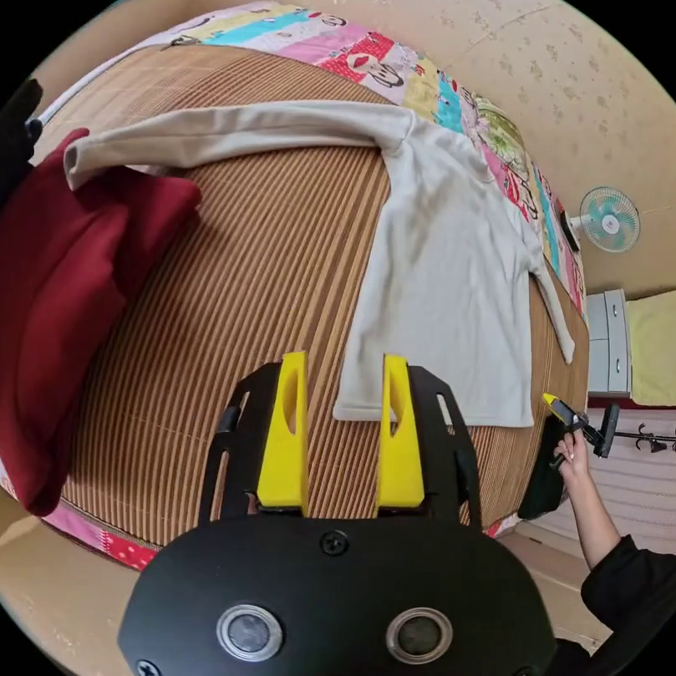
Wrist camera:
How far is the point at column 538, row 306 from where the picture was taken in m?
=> 0.577 m
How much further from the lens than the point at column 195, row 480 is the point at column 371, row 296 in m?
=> 0.117 m
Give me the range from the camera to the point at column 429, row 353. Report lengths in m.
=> 0.350 m
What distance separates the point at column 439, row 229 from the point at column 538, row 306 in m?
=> 0.485 m
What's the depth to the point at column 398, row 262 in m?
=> 0.347 m
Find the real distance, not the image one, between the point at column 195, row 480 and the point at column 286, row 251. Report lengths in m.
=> 0.288 m
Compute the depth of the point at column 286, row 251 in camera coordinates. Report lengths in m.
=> 0.278 m
